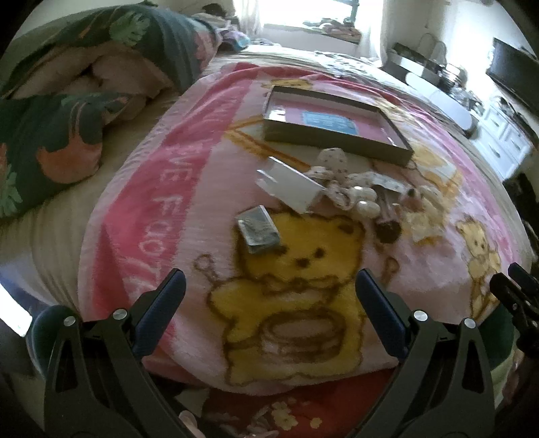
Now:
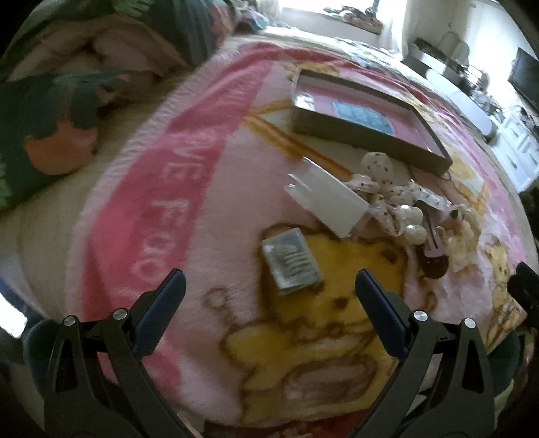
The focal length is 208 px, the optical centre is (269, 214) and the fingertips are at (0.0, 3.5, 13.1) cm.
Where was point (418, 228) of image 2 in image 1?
[370, 204]
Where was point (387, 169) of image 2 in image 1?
[342, 161]
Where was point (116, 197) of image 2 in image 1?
[123, 197]
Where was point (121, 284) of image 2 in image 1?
[128, 260]
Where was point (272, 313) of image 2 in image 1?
[246, 271]
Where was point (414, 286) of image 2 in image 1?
[371, 252]
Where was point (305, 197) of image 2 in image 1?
[271, 187]
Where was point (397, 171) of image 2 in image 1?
[355, 163]
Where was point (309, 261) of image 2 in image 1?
[270, 227]
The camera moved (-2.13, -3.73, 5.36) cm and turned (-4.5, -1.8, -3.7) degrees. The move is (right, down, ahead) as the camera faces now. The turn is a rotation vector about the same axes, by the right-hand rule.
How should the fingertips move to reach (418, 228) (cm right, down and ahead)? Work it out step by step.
Match in image 1: (370, 204)
Lens distortion: too large to triangulate
Depth by eye ≈ 17.1 cm
Right of the camera ≈ 15.1 cm
Down from the camera ≈ 1.4 cm
Offset = (right, down, depth) − fingertips = (15.1, 1.4, 17.1) − (0.0, 3.5, 13.1) = (15.1, -2.1, 4.0) cm
Between the fingers? no
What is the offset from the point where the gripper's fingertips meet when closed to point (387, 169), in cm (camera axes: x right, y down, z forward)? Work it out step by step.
Match in image 1: (342, 161)
Lens distortion: too large to triangulate
Depth by eye ≈ 21.3 cm
Right of the camera ≈ 14.0 cm
Down from the camera ≈ -5.4 cm
Offset = (right, down, depth) − fingertips = (14.0, -5.4, 21.3) − (0.0, 3.5, 13.1) = (14.0, -8.9, 8.2) cm
Between the fingers? no
